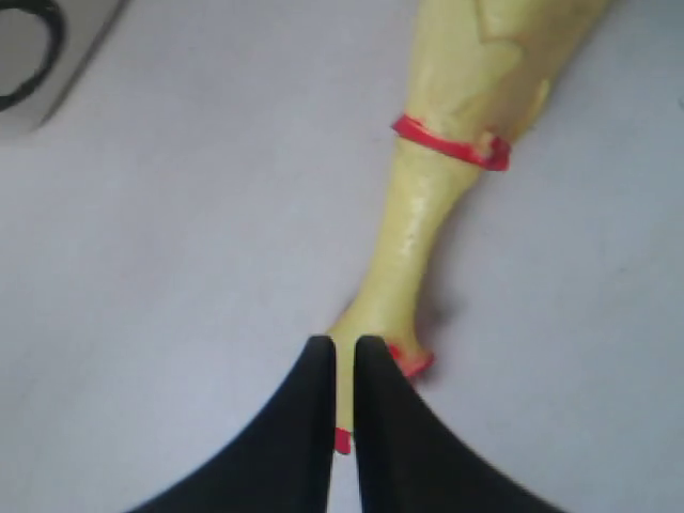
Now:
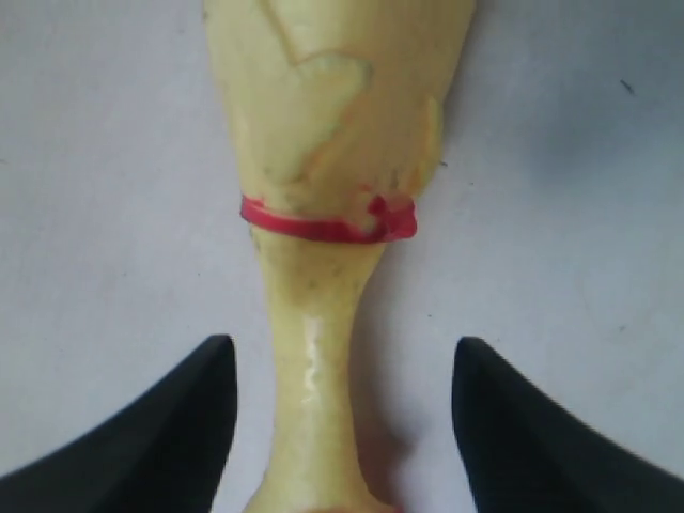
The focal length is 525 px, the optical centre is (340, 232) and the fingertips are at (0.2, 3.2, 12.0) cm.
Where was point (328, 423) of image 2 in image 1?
[409, 279]
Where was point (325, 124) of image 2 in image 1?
[489, 82]
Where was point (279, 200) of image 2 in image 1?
[435, 124]
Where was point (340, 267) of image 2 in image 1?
[454, 178]
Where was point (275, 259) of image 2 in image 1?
[411, 162]
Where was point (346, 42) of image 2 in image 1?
[519, 33]
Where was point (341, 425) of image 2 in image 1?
[414, 284]
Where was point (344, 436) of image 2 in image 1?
[415, 291]
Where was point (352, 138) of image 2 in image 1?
[496, 95]
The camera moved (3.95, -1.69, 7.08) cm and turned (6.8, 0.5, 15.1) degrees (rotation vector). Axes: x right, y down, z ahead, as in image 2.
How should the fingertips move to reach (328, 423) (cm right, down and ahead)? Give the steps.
In image 1: (409, 279)
Lens distortion: small
With the camera's turn undone = (409, 279) rotated by (-6.8, -0.5, -15.1) degrees = (424, 322)
Parallax in y = 322 - 423 = -101 px
Pixels from centre = 322 - 232 = 90 px
Depth = (focal length * move down - pixels from centre * move ahead) / parallax = (525 * (-1.69) - 90 * 7.08) / (-101) = (-887.25 - 637.2) / (-101) = -1524.45 / (-101) = 15.1 cm
Right of the camera = (x - centre x) * depth / focal length = (328 - 340) * 15.1 / 525 = -0.3 cm
Down from the camera = (y - centre y) * depth / focal length = (423 - 232) * 15.1 / 525 = 5.5 cm
From the fingertips = (right, down, depth) - fingertips = (-0.3, 5.5, 15.1) - (0.2, 3.2, 12.0) = (-0.5, 2.3, 3.1) cm
If I closed now, would that point be between the fingertips? no
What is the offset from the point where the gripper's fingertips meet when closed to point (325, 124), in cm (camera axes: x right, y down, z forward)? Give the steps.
In image 1: (489, 82)
Lens distortion: small
With the camera's turn undone = (489, 82) rotated by (-6.8, -0.5, -15.1) degrees = (445, 115)
Parallax in x = 445 - 325 = 120 px
Pixels from centre = 445 - 340 = 105 px
Depth = (focal length * move right - pixels from centre * move ahead) / parallax = (525 * 3.95 - 105 * 7.08) / 120 = (2073.75 - 743.4) / 120 = 1330.35 / 120 = 11.1 cm
Right of the camera = (x - centre x) * depth / focal length = (325 - 340) * 11.1 / 525 = -0.3 cm
Down from the camera = (y - centre y) * depth / focal length = (124 - 232) * 11.1 / 525 = -2.3 cm
From the fingertips = (right, down, depth) - fingertips = (-0.3, -2.3, 11.1) - (0.2, 3.2, 12.0) = (-0.5, -5.5, -0.9) cm
If I closed now, would that point be between the fingertips? no
